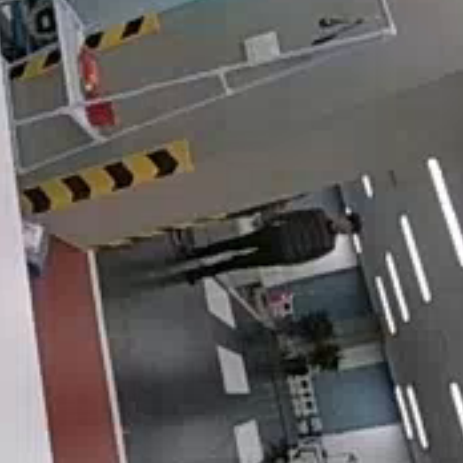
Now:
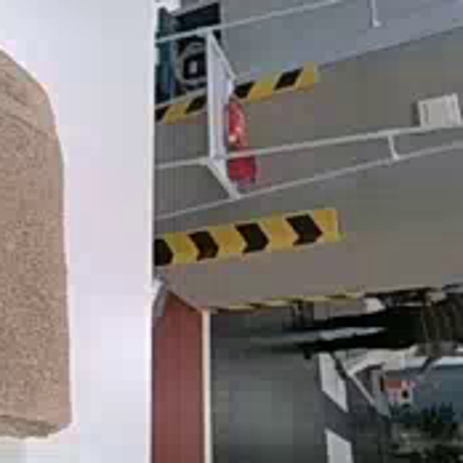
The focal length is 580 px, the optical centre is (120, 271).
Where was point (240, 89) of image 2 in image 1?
[91, 39]
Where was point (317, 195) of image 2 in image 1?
[169, 131]
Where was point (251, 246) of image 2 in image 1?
[119, 183]
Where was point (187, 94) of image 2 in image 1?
[42, 48]
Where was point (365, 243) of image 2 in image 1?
[216, 169]
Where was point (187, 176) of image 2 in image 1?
[51, 127]
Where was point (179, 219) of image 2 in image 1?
[50, 167]
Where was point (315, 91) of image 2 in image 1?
[156, 37]
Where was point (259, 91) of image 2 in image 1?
[108, 41]
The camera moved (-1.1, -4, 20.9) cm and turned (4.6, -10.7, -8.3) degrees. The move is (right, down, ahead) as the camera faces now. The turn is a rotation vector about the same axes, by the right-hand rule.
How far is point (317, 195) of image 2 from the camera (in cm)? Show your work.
Match in image 1: (169, 131)
Lens distortion: small
Corrected for the turn = (169, 131) rotated by (-4.6, 10.7, 8.3) degrees = (296, 192)
Shift in x = 296 - 317 = -21 px
Pixels from centre = 296 - 120 = 176 px
Depth = (focal length * move right - pixels from centre * move ahead) / shift = (580 * (-1.1) - 176 * 20.9) / (-21) = (-638 - 3678.4) / (-21) = -4316.4 / (-21) = 205.5 cm
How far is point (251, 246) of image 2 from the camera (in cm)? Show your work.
Match in image 1: (119, 183)
Lens distortion: small
Corrected for the turn = (119, 183) rotated by (-4.6, 10.7, 8.3) degrees = (237, 238)
Shift in x = 237 - 251 = -14 px
Pixels from centre = 237 - 120 = 117 px
Depth = (focal length * move right - pixels from centre * move ahead) / shift = (580 * (-1.1) - 117 * 20.9) / (-14) = (-638 - 2445.3) / (-14) = -3083.3 / (-14) = 220.2 cm
